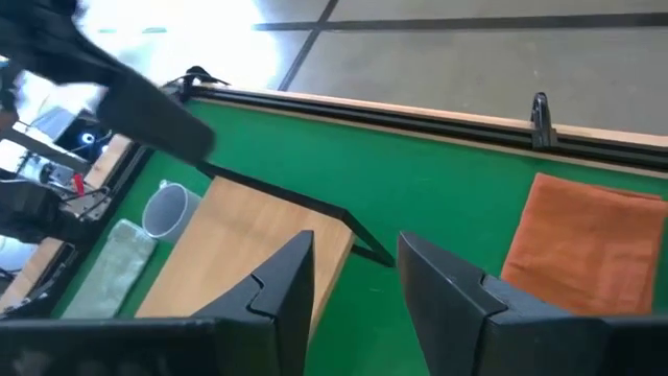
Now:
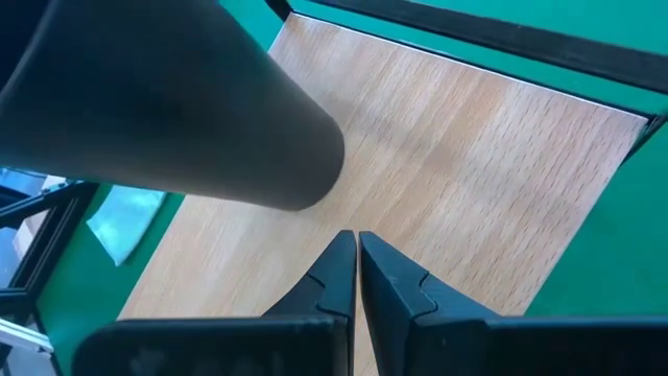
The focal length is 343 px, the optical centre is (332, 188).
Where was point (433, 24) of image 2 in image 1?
[260, 185]
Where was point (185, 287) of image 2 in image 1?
hidden
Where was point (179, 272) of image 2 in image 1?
hidden
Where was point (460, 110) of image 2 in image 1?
[280, 219]
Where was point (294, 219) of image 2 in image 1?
[205, 282]
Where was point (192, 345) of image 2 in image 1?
on the gripper
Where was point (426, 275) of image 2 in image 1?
on the gripper
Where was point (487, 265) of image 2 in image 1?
hidden
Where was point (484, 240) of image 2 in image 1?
hidden
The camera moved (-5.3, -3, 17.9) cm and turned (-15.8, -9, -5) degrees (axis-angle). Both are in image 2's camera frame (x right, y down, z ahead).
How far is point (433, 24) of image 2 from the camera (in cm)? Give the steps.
Match in image 1: (260, 185)
Lens distortion: small
With the camera's turn undone = (260, 185) rotated by (15.8, 9, 5) degrees = (318, 85)
Parallax in x = 318 - 433 = -115 px
Pixels from centre = 318 - 332 = -14 px
Depth = (focal length × move right - pixels from centre × move ahead) / parallax = (343 × (-5.3) - (-14) × 17.9) / (-115) = (-1817.9 - (-250.6)) / (-115) = -1567.3 / (-115) = 13.6 cm
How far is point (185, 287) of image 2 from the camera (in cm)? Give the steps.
Match in image 1: hidden, so can't triangulate
Depth ≈ 21.0 cm
